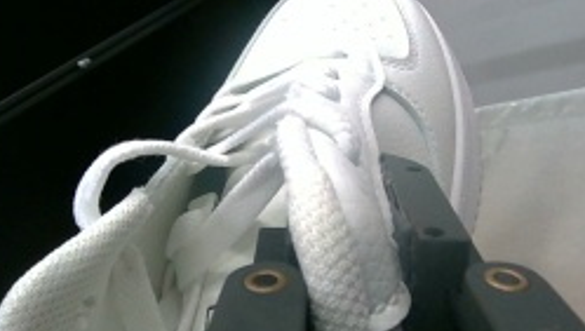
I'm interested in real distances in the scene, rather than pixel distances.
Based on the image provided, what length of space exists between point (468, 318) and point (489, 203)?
0.257 m

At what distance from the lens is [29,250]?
108.7cm

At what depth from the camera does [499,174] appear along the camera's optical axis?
1.056ft

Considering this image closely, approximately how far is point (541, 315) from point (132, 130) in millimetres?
1252

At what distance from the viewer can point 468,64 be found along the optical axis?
70.22 inches

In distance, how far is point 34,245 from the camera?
109.4 cm

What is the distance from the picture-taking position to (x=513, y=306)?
0.065 meters

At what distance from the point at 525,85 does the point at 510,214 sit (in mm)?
1600

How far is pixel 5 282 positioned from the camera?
1.059 meters

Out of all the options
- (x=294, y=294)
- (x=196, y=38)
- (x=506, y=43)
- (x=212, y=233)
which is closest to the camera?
(x=294, y=294)

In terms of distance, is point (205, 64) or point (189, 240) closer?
point (189, 240)

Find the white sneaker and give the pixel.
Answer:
[332,88]

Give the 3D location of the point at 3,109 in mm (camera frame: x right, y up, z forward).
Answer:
(-590, 115, 1057)

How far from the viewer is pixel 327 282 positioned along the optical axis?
78 mm

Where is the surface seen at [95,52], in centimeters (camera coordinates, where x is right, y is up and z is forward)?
(-44.9, 25.7, 117.6)

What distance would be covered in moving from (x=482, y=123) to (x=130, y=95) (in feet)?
3.340

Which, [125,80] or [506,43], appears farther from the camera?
[506,43]

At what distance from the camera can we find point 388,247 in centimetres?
8.4
